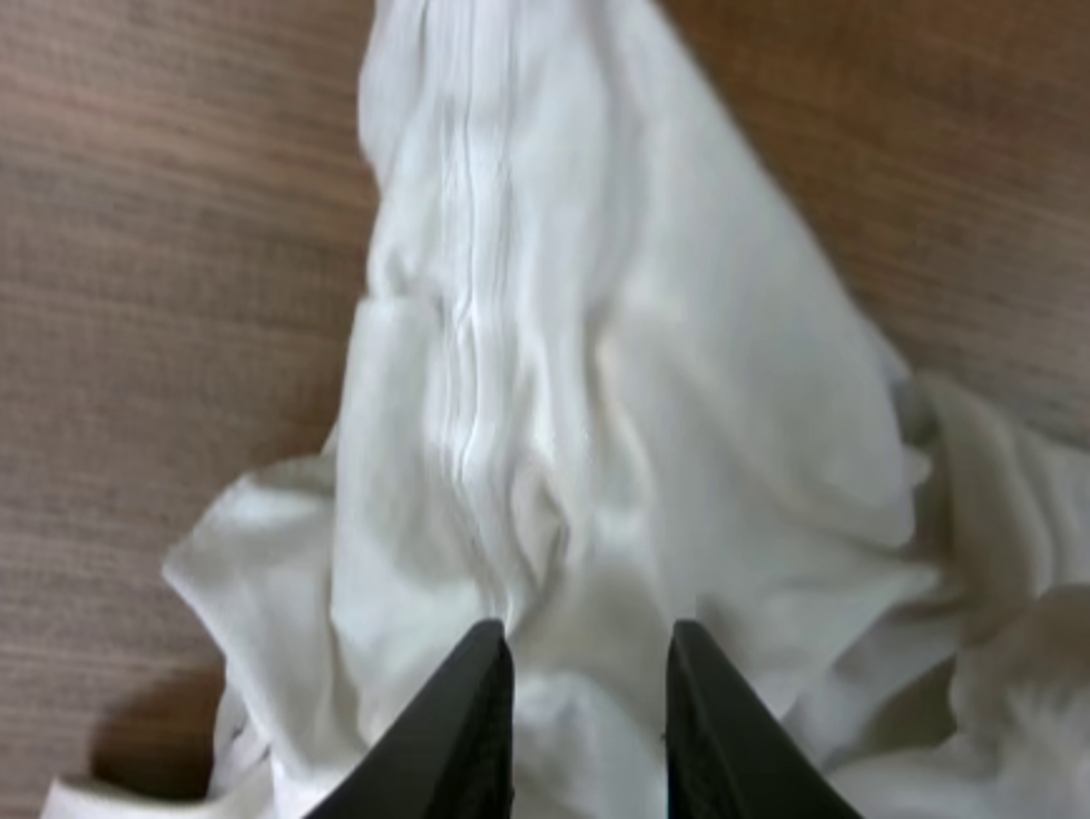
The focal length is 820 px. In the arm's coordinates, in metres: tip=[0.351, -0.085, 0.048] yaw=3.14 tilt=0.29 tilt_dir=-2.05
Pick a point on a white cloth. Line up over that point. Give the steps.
White cloth: pixel (641, 448)
Spot straight below the gripper: (560, 541)
Offset right in the picture: about 0.013 m
Offset up in the picture: about 0.015 m
Picture right, in the arm's axes = (cos(yaw), sin(yaw)) = (cos(3.14), sin(3.14)) = (-1.000, 0.002)
Picture up, in the arm's axes = (-sin(yaw), cos(yaw)) = (-0.002, -1.000)
Move = offset right * picture right + offset up * picture up = 0.013 * (-1.000, 0.002) + 0.015 * (-0.002, -1.000) = (-0.013, -0.015) m
New position = tip + move = (0.351, -0.085) + (-0.013, -0.015) = (0.338, -0.100) m
Distance to move = sqrt((-0.013)^2 + (-0.015)^2) = 0.01985 m
Lined up before the move (within 0.02 m)? 0.01985 < 0.02, so yes
